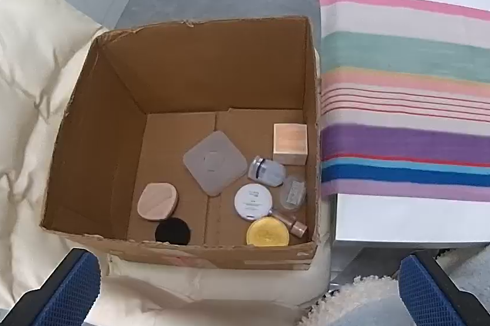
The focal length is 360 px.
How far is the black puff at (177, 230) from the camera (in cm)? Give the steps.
Actual size ≈ 5.6 cm
Endpoints: (155, 229), (191, 232)
Size in the image = √((191 − 155)² + (232 − 229)²) = 36 px
Distance = focal length × actual size ÷ size in the image = 360 × 5.6 ÷ 36 = 56.0 cm
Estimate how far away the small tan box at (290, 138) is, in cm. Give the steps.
Actual size ≈ 6.3 cm
Endpoints: (290, 123), (290, 165)
Size in the image = 165 − 123 = 42 px
Distance = focal length × actual size ÷ size in the image = 360 × 6.3 ÷ 42 = 54.0 cm
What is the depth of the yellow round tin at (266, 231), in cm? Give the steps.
Actual size ≈ 5.5 cm
Endpoints: (246, 231), (288, 231)
Size in the image = 288 − 246 = 42 px
Distance = focal length × actual size ÷ size in the image = 360 × 5.5 ÷ 42 = 47.1 cm
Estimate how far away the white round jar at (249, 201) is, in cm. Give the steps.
Actual size ≈ 5.7 cm
Endpoints: (234, 208), (270, 194)
Size in the image = √((270 − 234)² + (208 − 194)²) = 39 px
Distance = focal length × actual size ÷ size in the image = 360 × 5.7 ÷ 39 = 52.6 cm
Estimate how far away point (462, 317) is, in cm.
7.1
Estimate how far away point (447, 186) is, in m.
0.476
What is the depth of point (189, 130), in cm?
61.3
